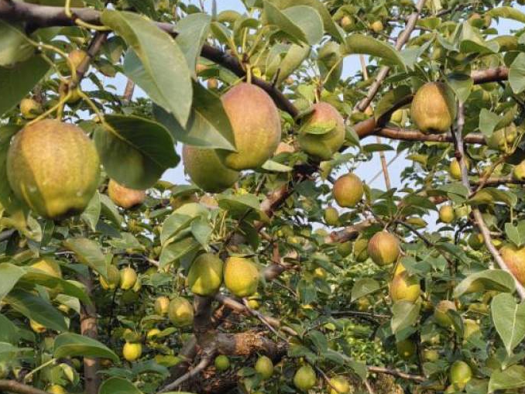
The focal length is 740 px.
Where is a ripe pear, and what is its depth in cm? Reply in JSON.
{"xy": [53, 168], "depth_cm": 56.1}
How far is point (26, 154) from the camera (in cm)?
56.2
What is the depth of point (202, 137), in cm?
57.1
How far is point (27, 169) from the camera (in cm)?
56.4
